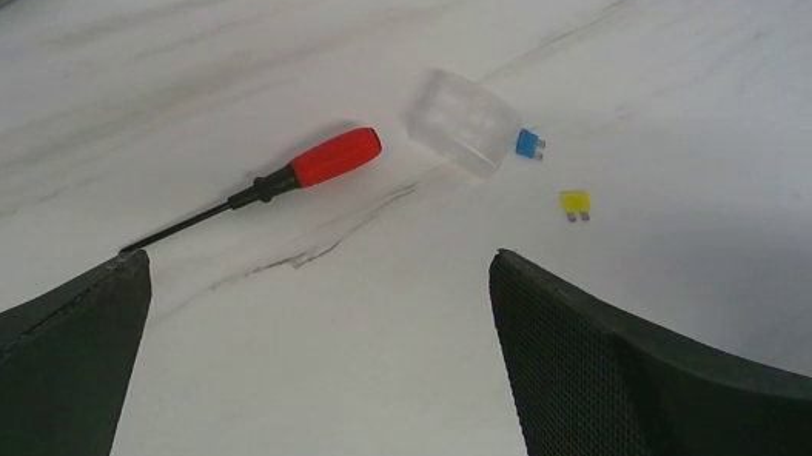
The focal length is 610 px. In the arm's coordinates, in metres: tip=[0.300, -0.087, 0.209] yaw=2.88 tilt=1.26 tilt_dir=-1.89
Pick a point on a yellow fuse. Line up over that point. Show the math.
Yellow fuse: pixel (573, 202)
Going straight down, the gripper lands at: (242, 351)
Gap right in the picture ≈ 0.214 m
Gap up in the picture ≈ 0.100 m
Picture right, in the arm's axes = (cos(yaw), sin(yaw)) = (cos(2.88), sin(2.88)) = (-0.966, 0.259)
Picture up, in the arm's axes = (-sin(yaw), cos(yaw)) = (-0.259, -0.966)
Move = gap right · picture right + gap up · picture up = 0.214 · (-0.966, 0.259) + 0.100 · (-0.259, -0.966) = (-0.233, -0.041) m
New position = tip + move = (0.300, -0.087) + (-0.233, -0.041) = (0.067, -0.128) m
Length of the move = √((-0.233)² + (-0.041)²) = 0.237 m
Lined up before moving (within 0.02 m)? 0.237 ≥ 0.02, so no
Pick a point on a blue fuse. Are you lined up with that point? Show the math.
Blue fuse: pixel (529, 145)
Going straight down, the gripper lands at: (242, 351)
Gap right in the picture ≈ 0.186 m
Gap up in the picture ≈ 0.139 m
Picture right, in the arm's axes = (cos(yaw), sin(yaw)) = (cos(2.88), sin(2.88)) = (-0.966, 0.259)
Picture up, in the arm's axes = (-sin(yaw), cos(yaw)) = (-0.259, -0.966)
Move = gap right · picture right + gap up · picture up = 0.186 · (-0.966, 0.259) + 0.139 · (-0.259, -0.966) = (-0.216, -0.086) m
New position = tip + move = (0.300, -0.087) + (-0.216, -0.086) = (0.084, -0.173) m
Length of the move = √((-0.216)² + (-0.086)²) = 0.232 m
Lined up (within 0.02 m)? 0.232 ≥ 0.02, so no
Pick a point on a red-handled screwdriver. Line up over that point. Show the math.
Red-handled screwdriver: pixel (355, 148)
Going straight down, the gripper lands at: (242, 351)
Gap right in the picture ≈ 0.061 m
Gap up in the picture ≈ 0.118 m
Picture right, in the arm's axes = (cos(yaw), sin(yaw)) = (cos(2.88), sin(2.88)) = (-0.966, 0.259)
Picture up, in the arm's axes = (-sin(yaw), cos(yaw)) = (-0.259, -0.966)
Move = gap right · picture right + gap up · picture up = 0.061 · (-0.966, 0.259) + 0.118 · (-0.259, -0.966) = (-0.089, -0.098) m
New position = tip + move = (0.300, -0.087) + (-0.089, -0.098) = (0.211, -0.185) m
Length of the move = √((-0.089)² + (-0.098)²) = 0.132 m
Lined up before moving (within 0.02 m)? 0.132 ≥ 0.02, so no
